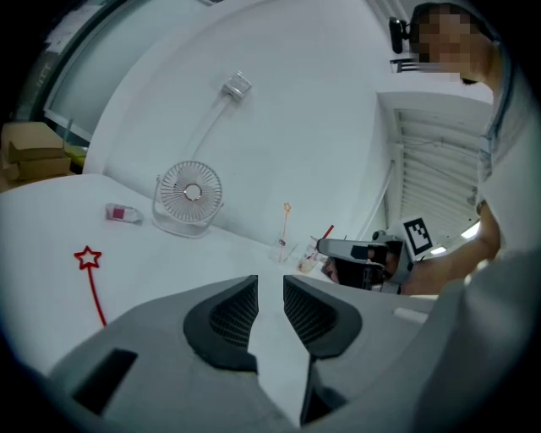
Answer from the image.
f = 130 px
The depth of the surface at x=237, y=293 is 77 mm.
The distance of the surface at x=221, y=176 from the surface at x=319, y=227 is about 773 mm.
The direct distance between the surface at x=354, y=145 and the surface at x=250, y=315 works out to 1148 mm.
The camera sees the surface at x=342, y=238 at a depth of 1276 mm.
As the crow flies, the surface at x=237, y=293 to the surface at x=261, y=102 is 623 mm.
The range offset of the surface at x=354, y=145 beyond the surface at x=250, y=315 is 712 mm.
From where the picture was taken, the surface at x=319, y=227 is about 936 mm away.
